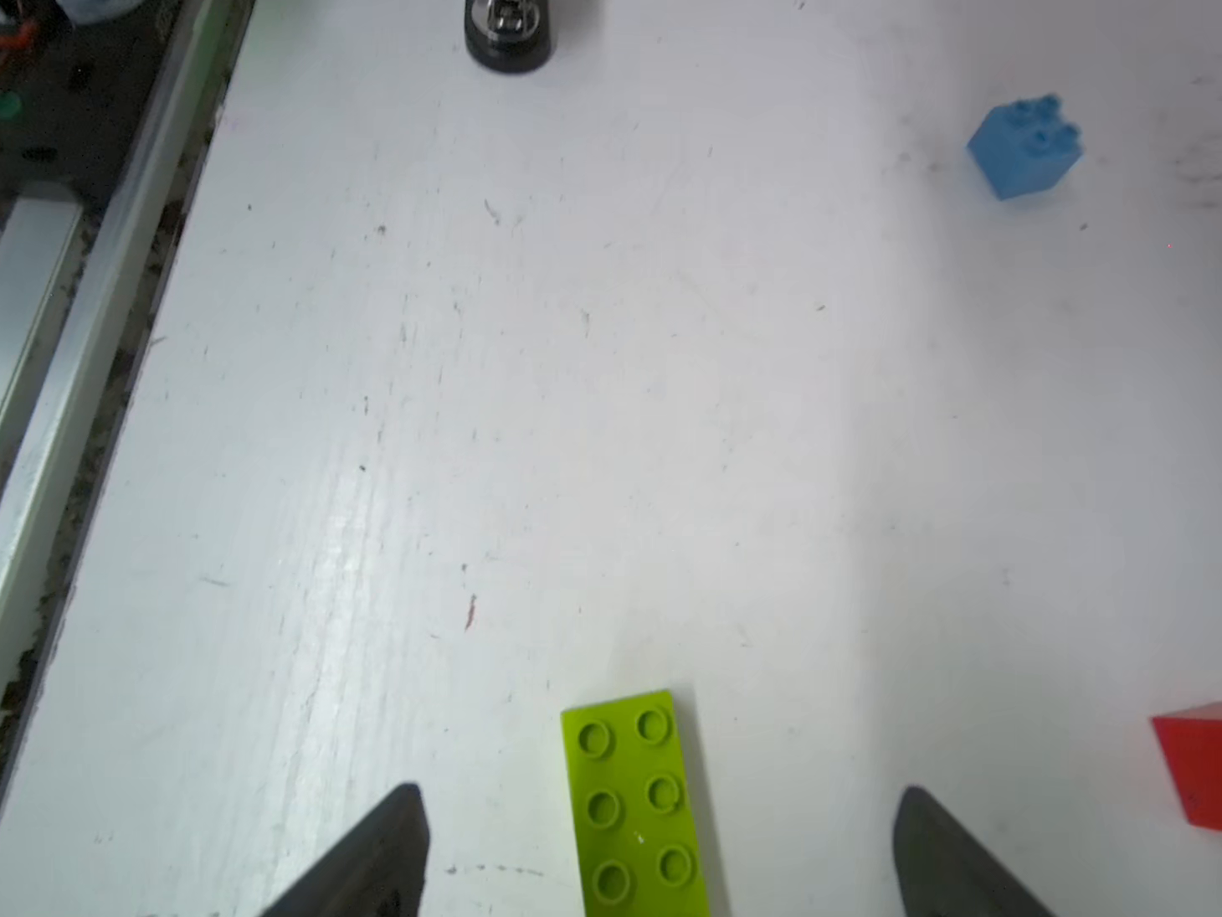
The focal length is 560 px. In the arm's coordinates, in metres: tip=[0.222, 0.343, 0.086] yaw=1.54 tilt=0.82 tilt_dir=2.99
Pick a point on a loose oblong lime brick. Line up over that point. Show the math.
Loose oblong lime brick: at (641, 840)
Where the gripper would land: (617, 778)
Error right in the picture ≈ 0.007 m
Error up in the picture ≈ -0.015 m
Picture right, in the arm's axes = (cos(yaw), sin(yaw)) = (cos(1.54), sin(1.54)) = (0.031, 1.000)
Picture up, in the arm's axes = (-sin(yaw), cos(yaw)) = (-1.000, 0.031)
Move = error right × picture right + error up × picture up = 0.007 × (0.031, 1.000) + (-0.015) × (-1.000, 0.031) = (0.015, 0.007) m
Target = tip + move = (0.222, 0.343) + (0.015, 0.007) = (0.237, 0.350) m
Distance to move = √(0.015² + 0.007²) = 0.017 m
Lined up to begin with (within 0.02 m)? 0.017 < 0.02, so yes
